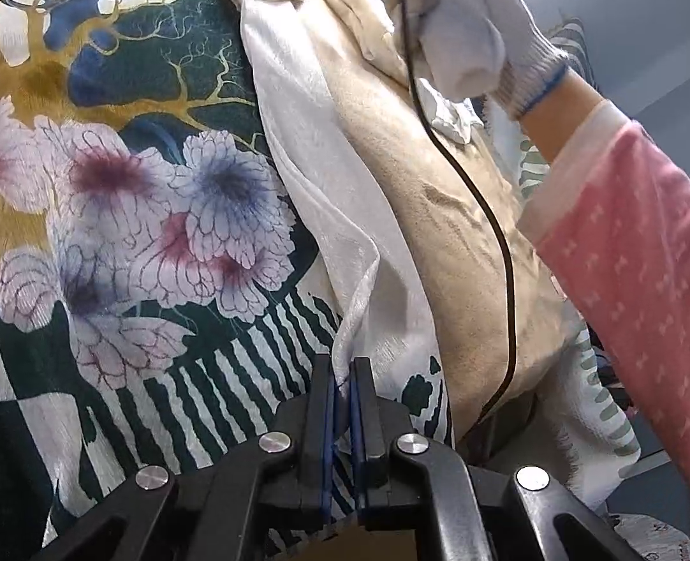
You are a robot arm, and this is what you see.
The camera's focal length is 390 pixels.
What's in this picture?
A black two-jaw gripper pinches the white edge of a floral and striped cloth, while a person in a pink sleeve and a white glove works beside it.

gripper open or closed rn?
It's closed on a fold of the fabric.

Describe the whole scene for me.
A black gripper reaches in from the bottom and holds a fold of white fabric on a dark green cloth printed with flowers, branches and stripes. To the right is a tan padded surface with a black cable hanging in front of it. A person's arm in a pink patterned sleeve and white knit glove comes in from the right.

The surface at column 480, row 283 is how far from the camera, in inches? Leave out the unit.
12.2

how far away is the surface at column 488, row 324 from the camera in this shot
In inches, please. Leave out the unit.
11.7

How far is the surface at column 212, row 262 from me, looking through this camera, in inches? Leave out the unit.
5.2

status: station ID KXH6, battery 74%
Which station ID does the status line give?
KXH6

Which one is closer up, the surface at column 23, row 406 or the printed garment at column 87, row 178?
surface at column 23, row 406

